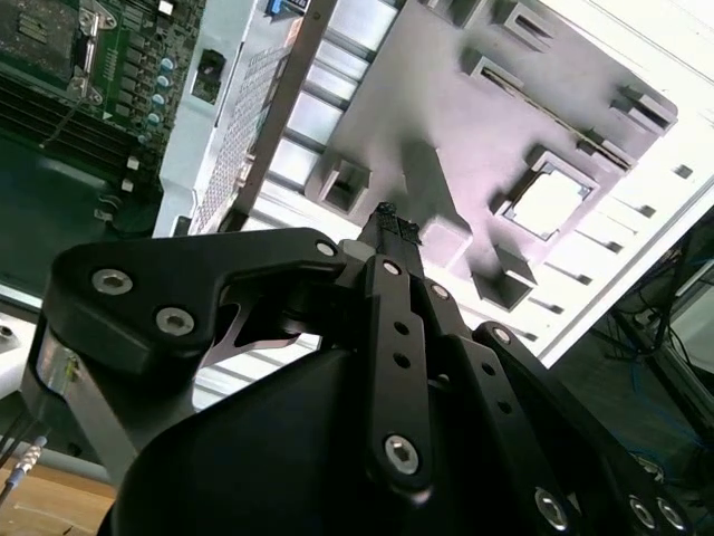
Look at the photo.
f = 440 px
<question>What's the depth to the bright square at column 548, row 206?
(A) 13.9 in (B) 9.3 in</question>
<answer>(A)</answer>
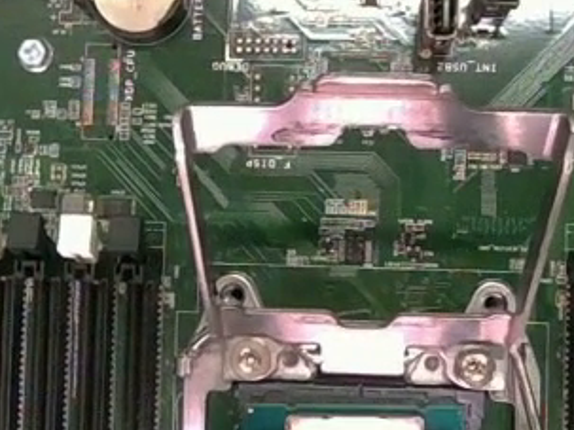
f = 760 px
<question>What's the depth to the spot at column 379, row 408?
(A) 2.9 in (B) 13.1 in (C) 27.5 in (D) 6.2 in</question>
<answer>(D)</answer>
